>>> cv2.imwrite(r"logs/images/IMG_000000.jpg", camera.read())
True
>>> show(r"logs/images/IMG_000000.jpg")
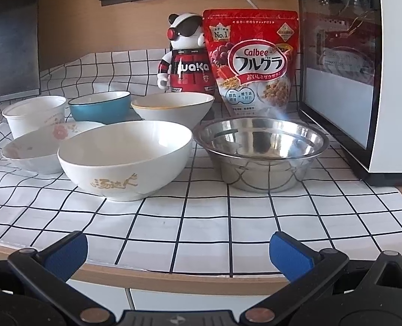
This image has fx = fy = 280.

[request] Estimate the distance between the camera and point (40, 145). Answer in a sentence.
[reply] The distance between the camera and point (40, 145) comes out to 0.460 meters.
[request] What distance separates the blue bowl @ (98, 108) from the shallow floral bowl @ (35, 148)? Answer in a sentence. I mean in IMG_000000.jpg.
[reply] The shallow floral bowl @ (35, 148) lies at a distance from the blue bowl @ (98, 108) of about 0.146 meters.
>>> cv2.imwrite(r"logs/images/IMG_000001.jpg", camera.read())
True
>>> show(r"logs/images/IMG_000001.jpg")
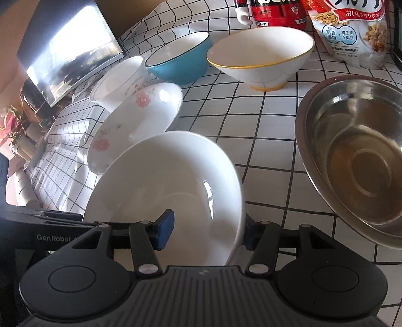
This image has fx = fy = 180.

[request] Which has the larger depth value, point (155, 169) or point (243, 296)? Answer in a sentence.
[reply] Looking at point (155, 169) and point (243, 296), the one further back is point (155, 169).
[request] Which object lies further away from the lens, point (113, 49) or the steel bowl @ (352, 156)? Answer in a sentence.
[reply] Given point (113, 49) and the steel bowl @ (352, 156), the farther one from the lens is point (113, 49).
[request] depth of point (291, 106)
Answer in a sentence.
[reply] The estimated depth of point (291, 106) from the camera is 0.214 meters.
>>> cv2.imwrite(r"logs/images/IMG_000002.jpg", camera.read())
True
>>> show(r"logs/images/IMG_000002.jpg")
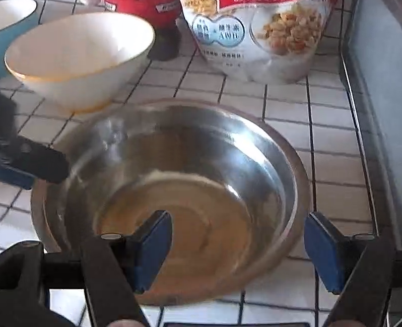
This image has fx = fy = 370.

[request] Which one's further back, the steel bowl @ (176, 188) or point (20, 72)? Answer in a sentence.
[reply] Comparing the steel bowl @ (176, 188) with point (20, 72), the object at greater depth is point (20, 72).
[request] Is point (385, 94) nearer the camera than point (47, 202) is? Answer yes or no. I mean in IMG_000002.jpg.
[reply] No.
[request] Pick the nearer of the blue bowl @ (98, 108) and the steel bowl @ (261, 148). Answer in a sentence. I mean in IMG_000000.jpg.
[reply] Between the blue bowl @ (98, 108) and the steel bowl @ (261, 148), the lens is nearest to the steel bowl.
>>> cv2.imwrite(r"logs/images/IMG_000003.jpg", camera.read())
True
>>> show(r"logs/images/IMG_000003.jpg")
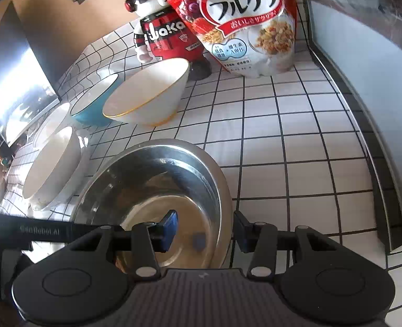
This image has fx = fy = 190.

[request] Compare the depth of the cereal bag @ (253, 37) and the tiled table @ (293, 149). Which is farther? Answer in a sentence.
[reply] For the cereal bag @ (253, 37) versus the tiled table @ (293, 149), the deeper object is the cereal bag.
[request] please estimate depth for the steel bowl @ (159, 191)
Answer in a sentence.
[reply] In camera coordinates, the steel bowl @ (159, 191) has a depth of 0.184 meters.
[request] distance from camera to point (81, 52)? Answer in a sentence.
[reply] Looking through the camera, point (81, 52) is about 0.434 meters away.
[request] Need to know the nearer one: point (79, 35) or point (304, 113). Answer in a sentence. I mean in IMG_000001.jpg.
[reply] Of point (79, 35) and point (304, 113), the camera is closer to point (304, 113).
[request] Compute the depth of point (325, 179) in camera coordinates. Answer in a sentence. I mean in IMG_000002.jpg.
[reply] Point (325, 179) lies at roughly 0.304 meters from the camera.
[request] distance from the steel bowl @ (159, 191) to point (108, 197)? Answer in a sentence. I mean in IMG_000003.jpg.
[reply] Measured point to point, the steel bowl @ (159, 191) and point (108, 197) are 0.053 meters apart.
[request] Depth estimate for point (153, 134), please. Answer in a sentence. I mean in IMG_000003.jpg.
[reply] Point (153, 134) is at a depth of 0.297 meters.
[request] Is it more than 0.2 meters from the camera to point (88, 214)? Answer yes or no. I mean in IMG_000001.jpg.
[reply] No.
